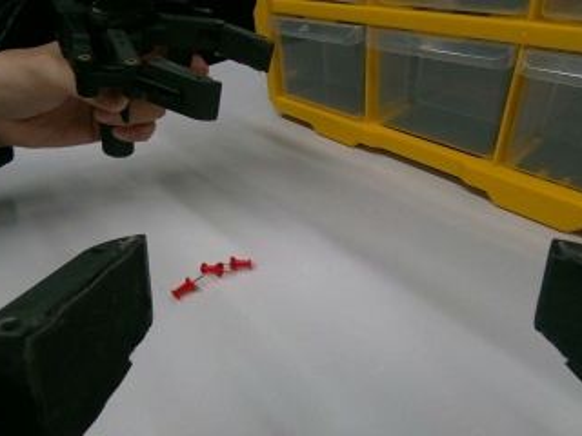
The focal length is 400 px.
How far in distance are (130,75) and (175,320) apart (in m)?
0.136

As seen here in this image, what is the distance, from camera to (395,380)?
0.598 feet

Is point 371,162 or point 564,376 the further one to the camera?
point 371,162

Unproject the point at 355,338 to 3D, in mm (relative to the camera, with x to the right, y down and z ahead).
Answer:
(34, 63, 204)

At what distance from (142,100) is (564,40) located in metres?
0.260

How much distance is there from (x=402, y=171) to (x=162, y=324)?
0.220 m

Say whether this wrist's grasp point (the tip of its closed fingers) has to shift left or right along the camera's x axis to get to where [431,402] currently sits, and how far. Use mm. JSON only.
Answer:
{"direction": "right", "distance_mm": 50}

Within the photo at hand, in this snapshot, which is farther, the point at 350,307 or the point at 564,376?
the point at 350,307

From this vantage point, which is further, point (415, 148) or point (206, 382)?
point (415, 148)

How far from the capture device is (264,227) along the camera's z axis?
0.942 feet

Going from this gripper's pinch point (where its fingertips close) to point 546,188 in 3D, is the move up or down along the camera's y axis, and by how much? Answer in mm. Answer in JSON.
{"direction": "up", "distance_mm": 26}

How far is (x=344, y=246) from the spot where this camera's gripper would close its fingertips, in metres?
0.152

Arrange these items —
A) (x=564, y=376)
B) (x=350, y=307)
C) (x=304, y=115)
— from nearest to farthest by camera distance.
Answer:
(x=564, y=376) < (x=350, y=307) < (x=304, y=115)

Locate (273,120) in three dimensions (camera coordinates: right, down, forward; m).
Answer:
(-0.019, -0.109, 0.445)

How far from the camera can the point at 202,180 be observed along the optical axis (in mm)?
351

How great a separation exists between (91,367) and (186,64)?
272mm

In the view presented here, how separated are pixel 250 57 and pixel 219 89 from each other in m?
0.098

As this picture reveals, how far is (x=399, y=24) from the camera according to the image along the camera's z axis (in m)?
0.285

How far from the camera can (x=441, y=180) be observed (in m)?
0.312

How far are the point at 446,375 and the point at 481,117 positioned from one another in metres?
0.184

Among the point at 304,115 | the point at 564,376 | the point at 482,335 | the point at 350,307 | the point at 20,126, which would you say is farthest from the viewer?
the point at 304,115

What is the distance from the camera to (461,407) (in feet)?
0.554

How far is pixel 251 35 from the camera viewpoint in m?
0.291

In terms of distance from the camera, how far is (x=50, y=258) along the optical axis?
284 mm

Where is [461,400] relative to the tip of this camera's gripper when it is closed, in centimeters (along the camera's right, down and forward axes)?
(6.3, 7.4, 5.9)

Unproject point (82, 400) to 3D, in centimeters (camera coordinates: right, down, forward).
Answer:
(-3.5, 3.1, 6.8)

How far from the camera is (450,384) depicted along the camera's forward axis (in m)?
0.178
